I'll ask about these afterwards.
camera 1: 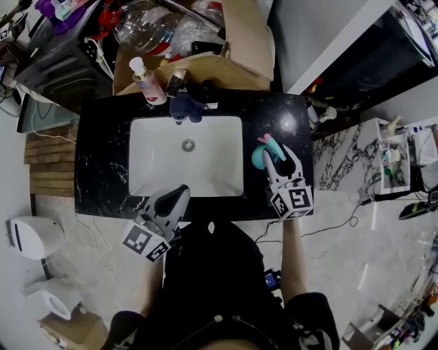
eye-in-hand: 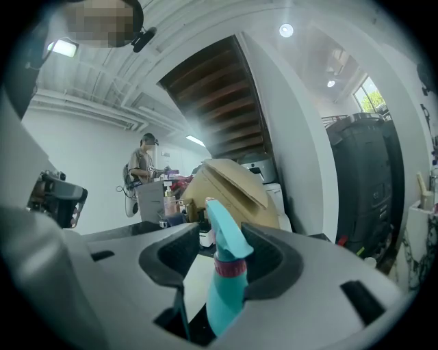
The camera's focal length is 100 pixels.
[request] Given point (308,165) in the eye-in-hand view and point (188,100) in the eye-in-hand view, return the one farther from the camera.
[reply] Point (188,100) in the eye-in-hand view.
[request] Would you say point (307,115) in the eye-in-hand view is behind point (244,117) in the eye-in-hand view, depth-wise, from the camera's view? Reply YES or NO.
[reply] NO.
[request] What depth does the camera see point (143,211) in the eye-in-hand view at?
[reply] Around 0.864 m.
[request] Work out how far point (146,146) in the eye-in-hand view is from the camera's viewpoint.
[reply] Around 1.189 m.
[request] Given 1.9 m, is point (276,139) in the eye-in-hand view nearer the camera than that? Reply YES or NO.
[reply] YES.
